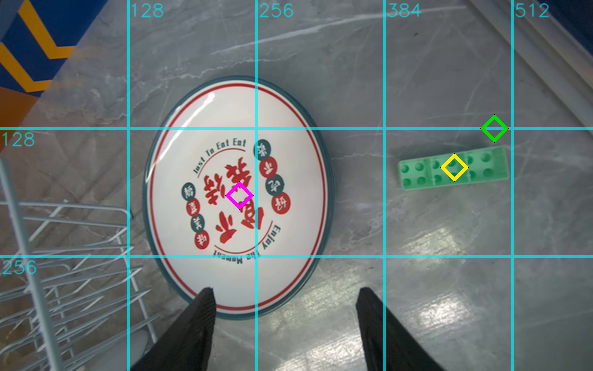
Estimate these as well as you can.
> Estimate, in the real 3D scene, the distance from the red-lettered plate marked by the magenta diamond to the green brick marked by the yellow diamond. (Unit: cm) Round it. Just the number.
17
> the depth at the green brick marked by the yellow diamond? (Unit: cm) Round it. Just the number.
14
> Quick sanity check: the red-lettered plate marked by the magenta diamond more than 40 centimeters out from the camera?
No
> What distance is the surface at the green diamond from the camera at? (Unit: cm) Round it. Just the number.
15
